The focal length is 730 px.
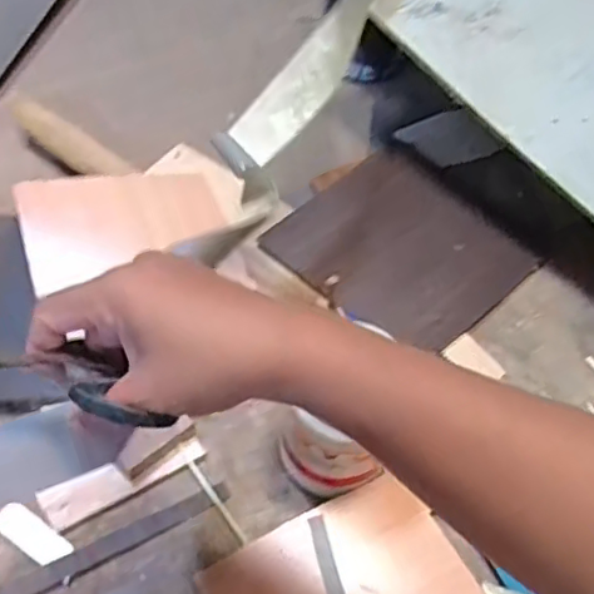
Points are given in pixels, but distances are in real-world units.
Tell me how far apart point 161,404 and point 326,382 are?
0.075 m

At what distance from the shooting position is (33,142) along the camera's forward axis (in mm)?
722

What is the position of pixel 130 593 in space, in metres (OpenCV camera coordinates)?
(-0.114, 0.204, 0.488)

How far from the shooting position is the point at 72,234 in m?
0.624

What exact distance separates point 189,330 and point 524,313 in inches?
16.76

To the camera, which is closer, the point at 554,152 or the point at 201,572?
the point at 201,572

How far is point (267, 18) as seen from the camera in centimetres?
89.3

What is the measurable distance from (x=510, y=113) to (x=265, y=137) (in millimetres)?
255

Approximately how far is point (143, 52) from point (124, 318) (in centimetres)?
64.0

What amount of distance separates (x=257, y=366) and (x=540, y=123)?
1.552 feet

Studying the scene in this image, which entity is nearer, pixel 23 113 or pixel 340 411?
pixel 340 411

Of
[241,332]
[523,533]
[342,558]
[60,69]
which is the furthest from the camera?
[60,69]

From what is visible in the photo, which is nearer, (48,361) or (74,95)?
(48,361)

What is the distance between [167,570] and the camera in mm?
499

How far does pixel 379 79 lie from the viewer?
2.719ft

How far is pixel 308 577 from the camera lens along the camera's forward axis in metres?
0.494

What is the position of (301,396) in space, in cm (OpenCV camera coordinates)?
(0.2, 4.3, 30.9)

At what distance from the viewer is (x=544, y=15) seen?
0.740 metres

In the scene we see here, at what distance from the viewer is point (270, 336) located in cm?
31.0

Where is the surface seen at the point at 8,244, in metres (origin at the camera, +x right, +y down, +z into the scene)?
(-0.243, -0.043, 0.609)

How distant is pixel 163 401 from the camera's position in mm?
318

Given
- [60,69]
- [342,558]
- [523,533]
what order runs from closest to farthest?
1. [523,533]
2. [342,558]
3. [60,69]

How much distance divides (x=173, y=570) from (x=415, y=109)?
537 millimetres
